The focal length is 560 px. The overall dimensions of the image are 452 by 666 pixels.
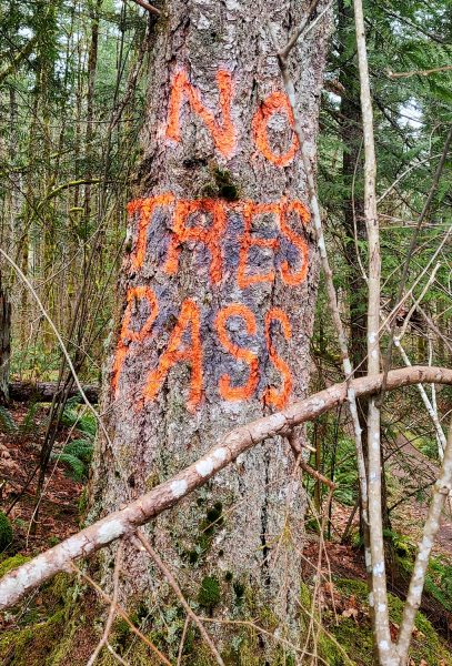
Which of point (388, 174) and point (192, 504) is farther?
point (388, 174)

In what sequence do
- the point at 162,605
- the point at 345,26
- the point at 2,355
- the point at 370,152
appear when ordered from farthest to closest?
the point at 2,355, the point at 345,26, the point at 162,605, the point at 370,152

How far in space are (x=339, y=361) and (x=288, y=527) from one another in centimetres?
386

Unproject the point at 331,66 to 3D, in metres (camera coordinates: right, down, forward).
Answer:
(0.88, -2.23, 4.68)

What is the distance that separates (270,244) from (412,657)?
88.3 inches

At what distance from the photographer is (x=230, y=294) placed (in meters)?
1.96

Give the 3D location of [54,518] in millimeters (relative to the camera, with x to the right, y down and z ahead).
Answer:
(-1276, 1388, 4180)

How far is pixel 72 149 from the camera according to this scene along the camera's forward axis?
196 inches

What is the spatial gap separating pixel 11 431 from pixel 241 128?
4532 mm

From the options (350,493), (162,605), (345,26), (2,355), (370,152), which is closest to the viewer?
(370,152)

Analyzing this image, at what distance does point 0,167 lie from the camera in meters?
4.86

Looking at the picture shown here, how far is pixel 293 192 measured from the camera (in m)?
2.05

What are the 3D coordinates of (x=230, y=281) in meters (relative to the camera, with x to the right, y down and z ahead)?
(0.02, -0.18, 1.96)

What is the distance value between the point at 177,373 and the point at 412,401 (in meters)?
3.65

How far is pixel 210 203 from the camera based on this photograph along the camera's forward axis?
6.42 ft

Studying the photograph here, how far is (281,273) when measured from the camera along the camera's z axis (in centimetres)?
202

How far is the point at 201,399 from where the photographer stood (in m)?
1.93

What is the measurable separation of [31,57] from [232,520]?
21.9 feet

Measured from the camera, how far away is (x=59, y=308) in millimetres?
5742

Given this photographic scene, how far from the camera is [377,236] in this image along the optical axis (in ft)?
4.32

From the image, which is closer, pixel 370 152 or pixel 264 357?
pixel 370 152

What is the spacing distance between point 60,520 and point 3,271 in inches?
184

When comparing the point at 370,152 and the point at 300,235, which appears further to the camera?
the point at 300,235
